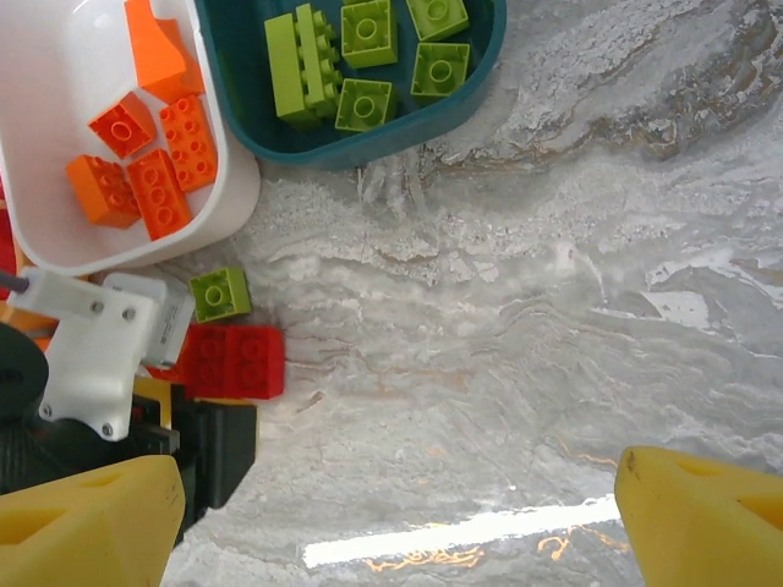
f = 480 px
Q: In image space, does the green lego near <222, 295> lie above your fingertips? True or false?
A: True
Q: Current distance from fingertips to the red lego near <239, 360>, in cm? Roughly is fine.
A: 25
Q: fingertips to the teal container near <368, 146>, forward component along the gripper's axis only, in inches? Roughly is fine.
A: 8
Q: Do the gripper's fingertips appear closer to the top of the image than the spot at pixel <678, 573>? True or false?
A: True
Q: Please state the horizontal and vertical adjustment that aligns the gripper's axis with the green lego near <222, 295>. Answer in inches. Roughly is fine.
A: left 5, down 3
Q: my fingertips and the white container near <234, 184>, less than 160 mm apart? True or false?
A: False
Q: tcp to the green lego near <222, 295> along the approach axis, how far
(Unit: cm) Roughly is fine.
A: 22
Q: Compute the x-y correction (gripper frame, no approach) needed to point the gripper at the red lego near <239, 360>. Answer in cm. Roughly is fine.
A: left 10, down 10
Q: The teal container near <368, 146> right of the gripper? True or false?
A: False
